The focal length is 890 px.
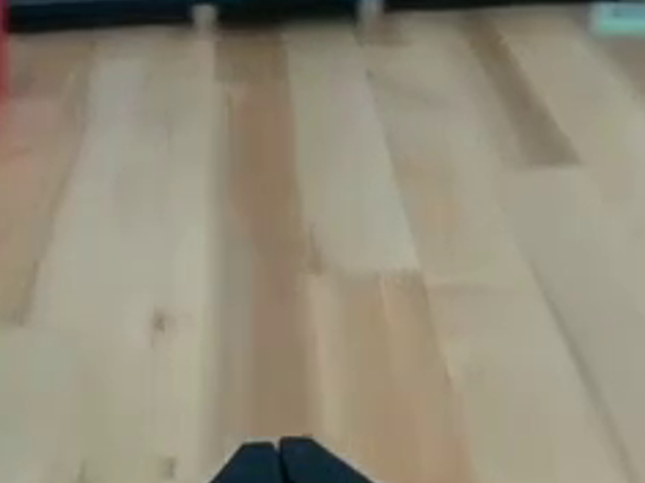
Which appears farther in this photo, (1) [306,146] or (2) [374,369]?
(1) [306,146]

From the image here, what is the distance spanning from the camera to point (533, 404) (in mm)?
301

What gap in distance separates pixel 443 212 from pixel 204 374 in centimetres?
14.5

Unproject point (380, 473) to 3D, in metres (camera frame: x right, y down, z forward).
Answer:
(0.017, 0.071, 0.273)

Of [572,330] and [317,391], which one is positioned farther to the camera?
[572,330]

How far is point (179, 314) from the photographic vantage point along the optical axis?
338mm

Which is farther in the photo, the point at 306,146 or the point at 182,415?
the point at 306,146

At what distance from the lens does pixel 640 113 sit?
485mm

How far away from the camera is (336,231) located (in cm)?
38.9

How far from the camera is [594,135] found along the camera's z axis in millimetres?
465

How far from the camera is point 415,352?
0.32 metres

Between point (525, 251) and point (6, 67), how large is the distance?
343 mm

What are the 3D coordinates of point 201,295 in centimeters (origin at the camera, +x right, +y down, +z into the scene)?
(-4.9, 2.1, 34.8)

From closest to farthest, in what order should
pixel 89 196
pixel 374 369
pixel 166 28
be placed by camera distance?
pixel 374 369
pixel 89 196
pixel 166 28

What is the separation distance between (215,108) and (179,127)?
2.8cm

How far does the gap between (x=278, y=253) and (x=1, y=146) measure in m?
0.18

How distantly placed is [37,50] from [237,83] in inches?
5.72

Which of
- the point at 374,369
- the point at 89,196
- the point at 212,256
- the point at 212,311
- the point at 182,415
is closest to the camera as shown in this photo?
the point at 182,415

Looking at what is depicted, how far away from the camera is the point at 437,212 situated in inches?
15.87

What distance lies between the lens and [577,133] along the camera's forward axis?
468 mm

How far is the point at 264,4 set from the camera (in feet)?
1.93

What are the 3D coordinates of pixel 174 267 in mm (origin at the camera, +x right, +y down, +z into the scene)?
(-62, 11, 363)
